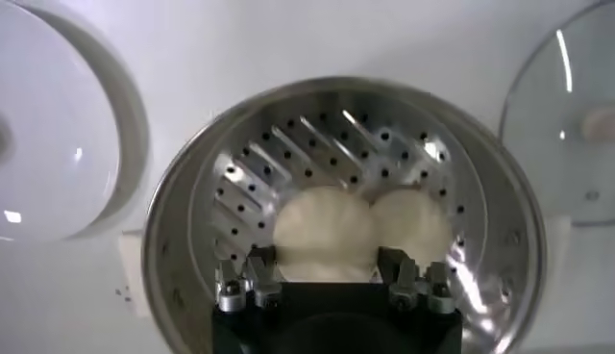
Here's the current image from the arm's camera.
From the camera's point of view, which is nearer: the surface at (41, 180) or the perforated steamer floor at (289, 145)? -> The perforated steamer floor at (289, 145) is the nearer one.
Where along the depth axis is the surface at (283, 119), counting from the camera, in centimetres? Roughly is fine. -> Depth: 27 centimetres.
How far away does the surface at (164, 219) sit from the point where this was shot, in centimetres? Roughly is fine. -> The surface at (164, 219) sits about 24 centimetres away.
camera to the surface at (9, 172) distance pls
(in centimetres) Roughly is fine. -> Looks like 45 centimetres.
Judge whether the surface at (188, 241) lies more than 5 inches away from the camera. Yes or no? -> Yes
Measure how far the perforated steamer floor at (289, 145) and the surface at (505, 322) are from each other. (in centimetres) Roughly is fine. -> roughly 23 centimetres
